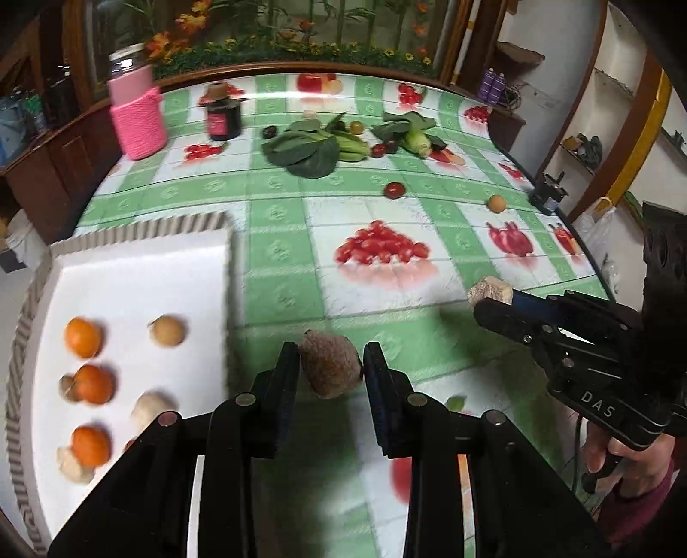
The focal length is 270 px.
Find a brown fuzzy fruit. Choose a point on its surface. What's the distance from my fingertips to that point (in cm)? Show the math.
Where the fingertips would meet: at (330, 350), depth ≈ 13.1 cm
Brown fuzzy fruit: at (329, 367), depth ≈ 10.7 cm
Forward = object depth − fingertip depth = 10.7 − 13.1 = -2.4 cm
Right of the fingertips ≈ 0.0 cm
Down from the fingertips ≈ 0.1 cm
Total distance = √(forward² + right² + down²) = √((-2.4)² + 0.0² + 0.1²) = 2.4 cm
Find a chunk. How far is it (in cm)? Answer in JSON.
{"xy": [490, 290], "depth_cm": 14.1}
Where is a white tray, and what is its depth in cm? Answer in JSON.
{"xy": [142, 234], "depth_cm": 18.6}
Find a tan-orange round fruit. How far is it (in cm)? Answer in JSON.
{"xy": [497, 203], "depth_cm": 30.3}
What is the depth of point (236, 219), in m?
0.242
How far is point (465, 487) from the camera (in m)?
0.121
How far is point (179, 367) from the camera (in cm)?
15.6
